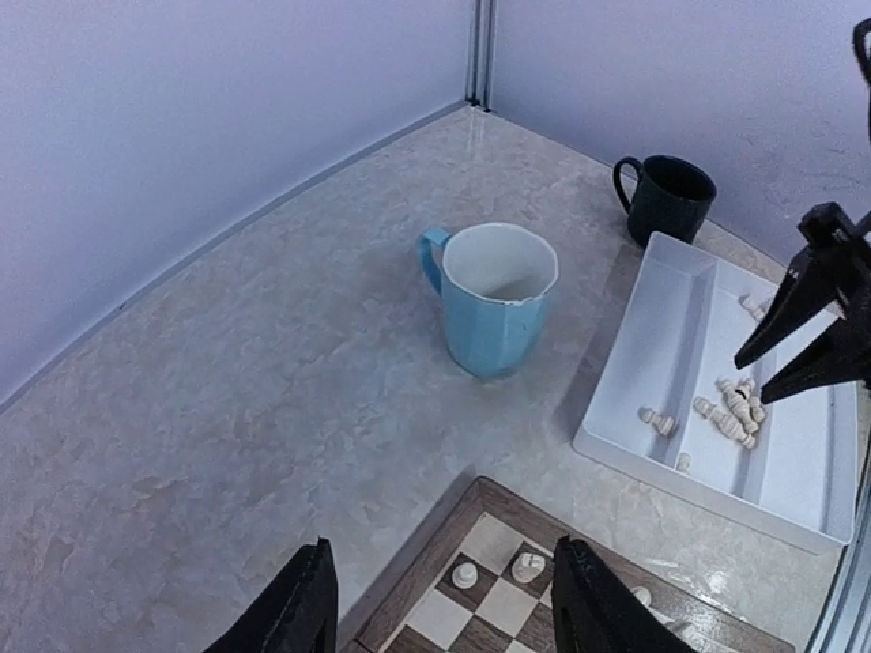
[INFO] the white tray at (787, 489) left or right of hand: Right
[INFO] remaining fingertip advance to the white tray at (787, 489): 0.17 m
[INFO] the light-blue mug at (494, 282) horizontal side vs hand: Right
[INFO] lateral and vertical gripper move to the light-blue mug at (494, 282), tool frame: Right by 0.05 m and down by 0.05 m
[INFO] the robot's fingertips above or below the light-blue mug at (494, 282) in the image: Below
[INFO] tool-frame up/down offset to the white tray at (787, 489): Down by 0.18 m
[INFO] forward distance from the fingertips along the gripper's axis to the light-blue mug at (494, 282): 0.30 m
